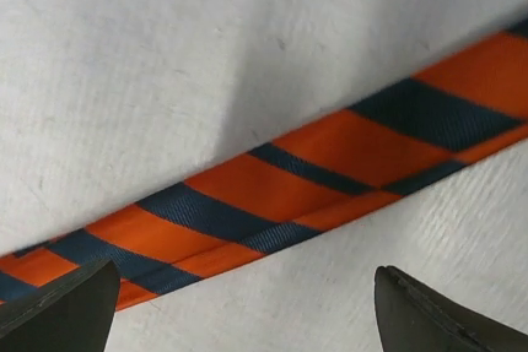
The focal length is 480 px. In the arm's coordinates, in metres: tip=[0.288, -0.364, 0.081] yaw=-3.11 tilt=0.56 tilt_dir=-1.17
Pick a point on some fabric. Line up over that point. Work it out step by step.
Fabric: at (370, 153)
Where the gripper would land: (282, 211)
Gap right in the image ~ 0.034 m
Gap up in the image ~ 0.026 m
Image right, in the arm's axes = (cos(yaw), sin(yaw)) = (cos(-3.11), sin(-3.11)) = (-1.000, -0.032)
Image up, in the arm's axes = (-sin(yaw), cos(yaw)) = (0.032, -1.000)
Move = gap right * image right + gap up * image up = 0.034 * (-1.000, -0.032) + 0.026 * (0.032, -1.000) = (-0.033, -0.027) m
Goal = tip + move = (0.288, -0.364) + (-0.033, -0.027) = (0.255, -0.391) m
Distance to move = sqrt((-0.033)**2 + (-0.027)**2) = 0.043 m
Lined up before the move (within 0.02 m)? 0.043 >= 0.02, so no
